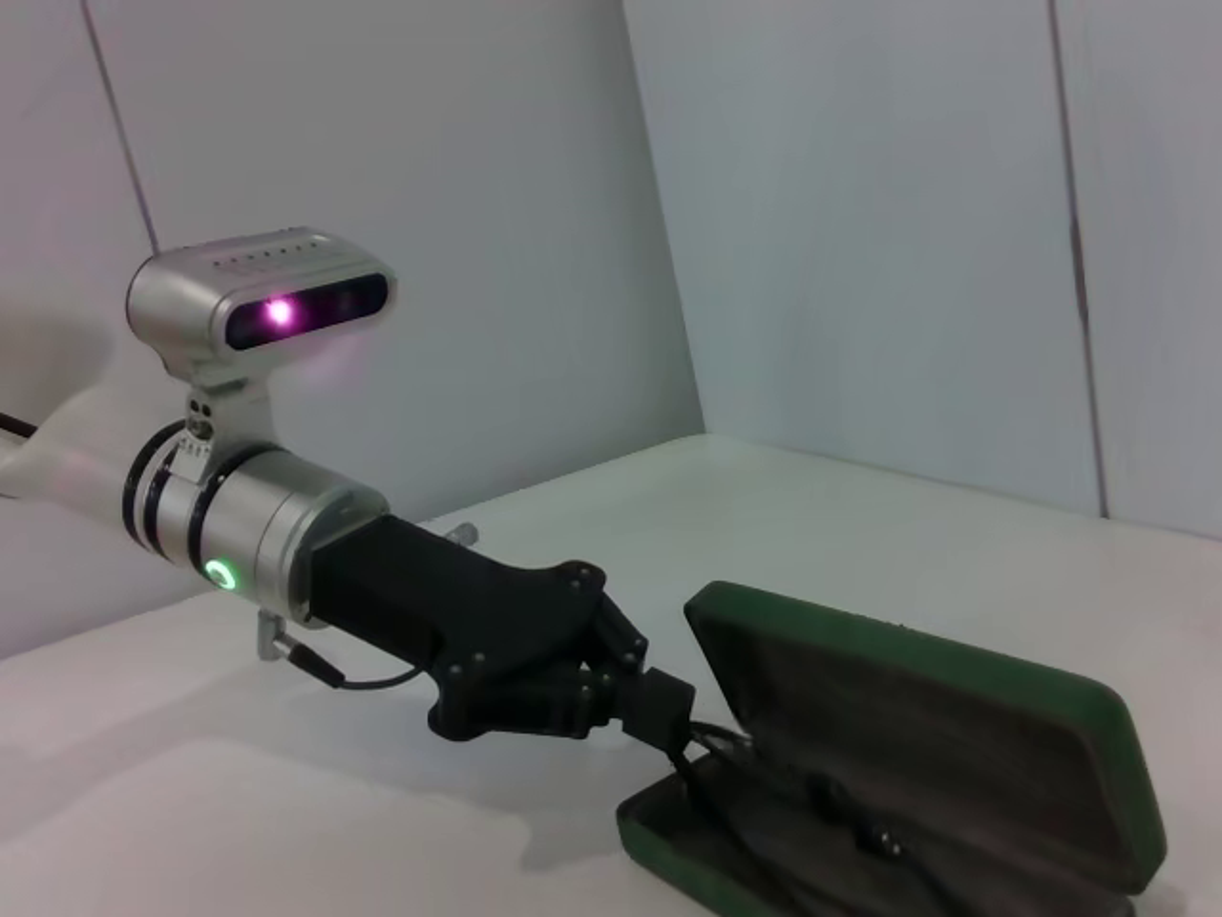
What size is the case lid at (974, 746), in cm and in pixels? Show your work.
Actual size: about 15.0 cm
Opposite edges: (714, 670), (1155, 800)
Size in the image = sqrt((1155 - 714)^2 + (800 - 670)^2) = 460 px
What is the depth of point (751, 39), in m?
0.750
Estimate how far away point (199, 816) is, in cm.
49.2
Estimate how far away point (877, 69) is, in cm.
65.6
